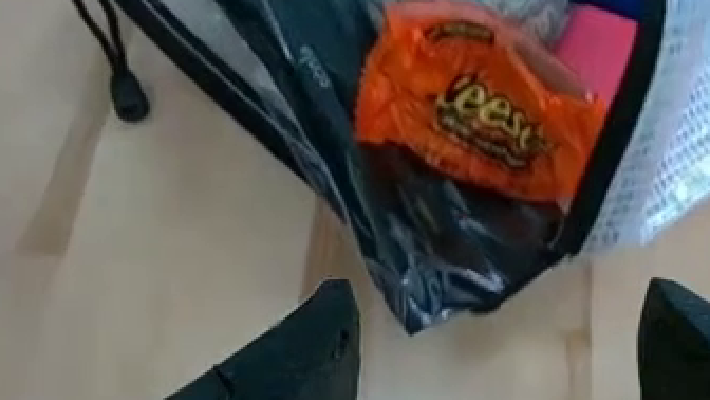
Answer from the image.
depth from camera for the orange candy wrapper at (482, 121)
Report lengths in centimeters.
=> 18.1
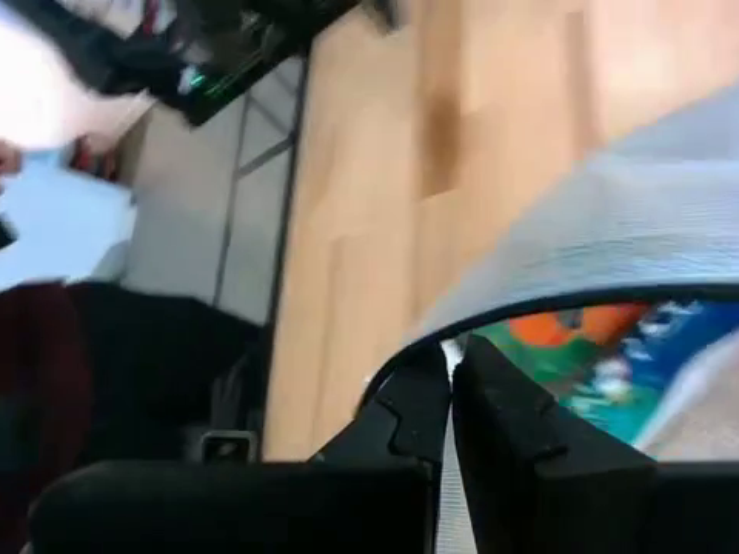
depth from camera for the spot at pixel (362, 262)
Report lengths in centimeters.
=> 39.3
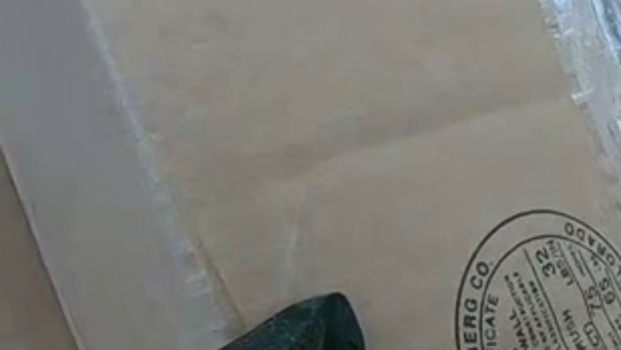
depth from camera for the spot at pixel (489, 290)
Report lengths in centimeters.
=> 12.1
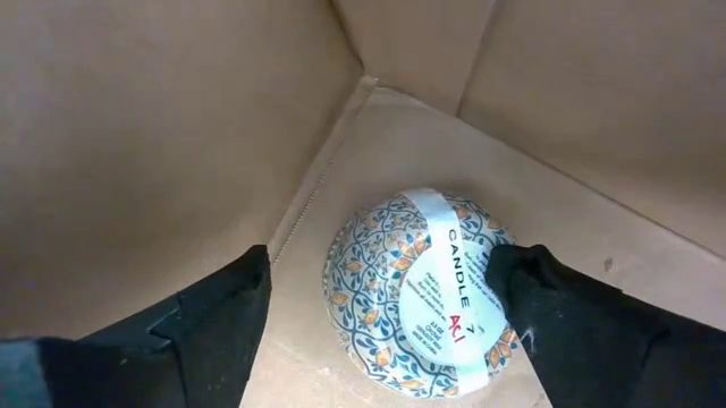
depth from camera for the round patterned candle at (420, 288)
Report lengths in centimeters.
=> 10.7
